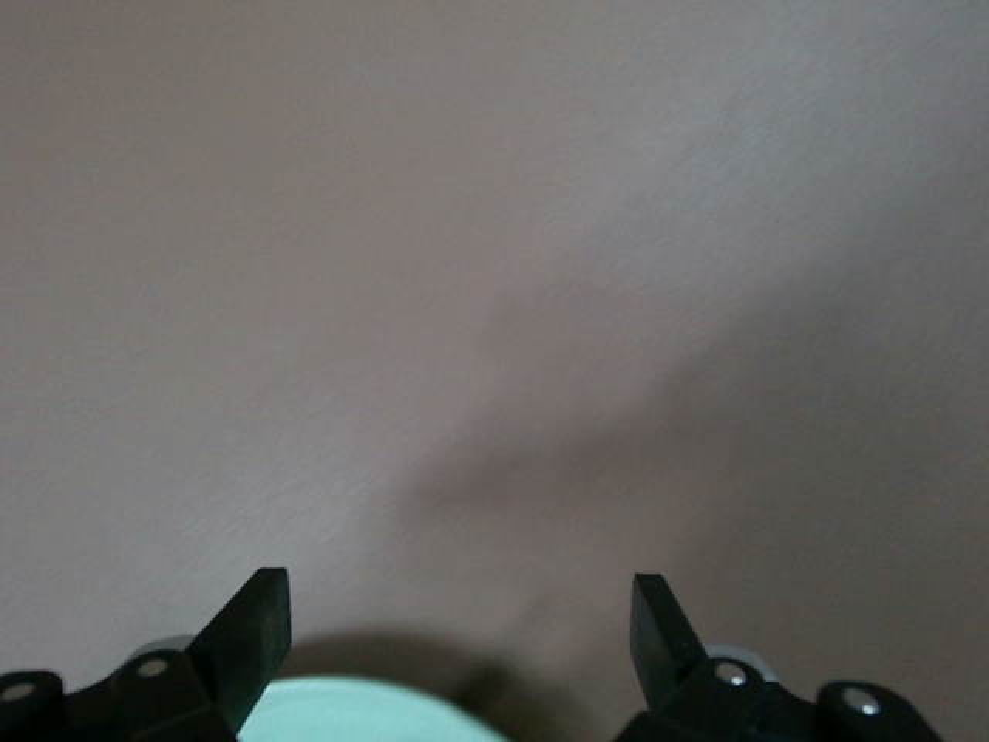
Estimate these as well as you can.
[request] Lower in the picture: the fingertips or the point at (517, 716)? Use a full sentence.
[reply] In the picture, the point at (517, 716) appears lower than the fingertips.
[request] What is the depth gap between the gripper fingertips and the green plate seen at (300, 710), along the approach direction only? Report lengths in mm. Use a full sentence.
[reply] Depth-wise, along the approach, the green plate seen at (300, 710) lies in front of the fingers by 48 mm.
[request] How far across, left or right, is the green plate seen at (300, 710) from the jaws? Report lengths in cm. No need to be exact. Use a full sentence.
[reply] To line the gripper up with the green plate seen at (300, 710), it needs to move 6 cm to the left.
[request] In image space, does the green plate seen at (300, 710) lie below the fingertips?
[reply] Yes.
